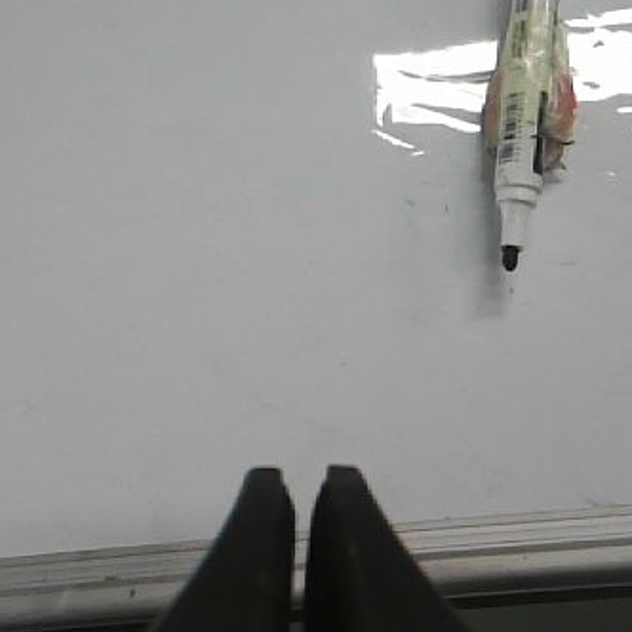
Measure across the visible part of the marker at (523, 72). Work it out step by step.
True size ≈ 1.9 cm
Edges: (496, 71), (555, 75)
Size in the image = √((555 − 496)² + (75 − 71)²) = 59 px
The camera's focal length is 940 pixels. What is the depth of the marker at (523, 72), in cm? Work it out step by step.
Depth = focal length × true size ÷ size in the image = 940 × 1.9 ÷ 59 = 30.3 cm
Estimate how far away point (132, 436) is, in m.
0.299
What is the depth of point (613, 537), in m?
0.279
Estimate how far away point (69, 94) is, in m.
0.338
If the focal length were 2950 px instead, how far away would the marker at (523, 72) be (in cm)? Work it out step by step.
Depth = focal length × true size ÷ size in the image = 2950 × 1.9 ÷ 59 = 95.0 cm
